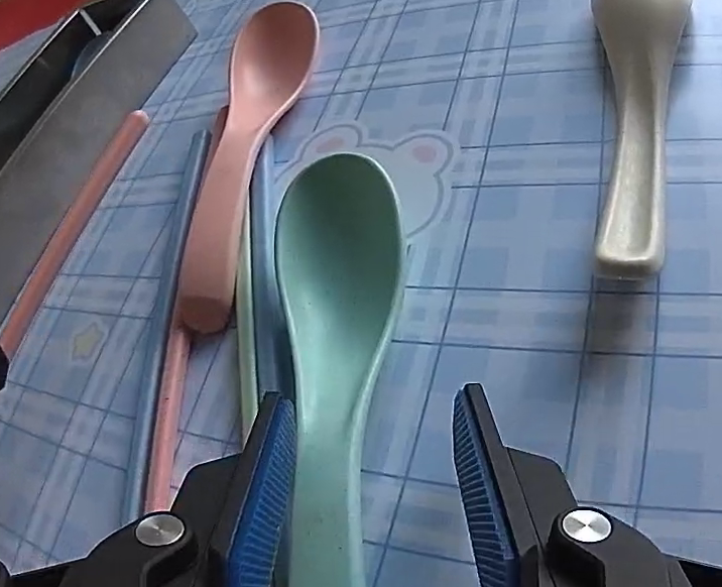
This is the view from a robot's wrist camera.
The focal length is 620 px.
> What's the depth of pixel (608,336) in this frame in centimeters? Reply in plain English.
Maybe 13.4 cm.
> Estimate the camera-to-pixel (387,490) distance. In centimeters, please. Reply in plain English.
About 13.5 cm from the camera.
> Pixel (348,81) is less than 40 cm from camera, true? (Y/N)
Y
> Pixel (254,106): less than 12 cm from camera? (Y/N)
N
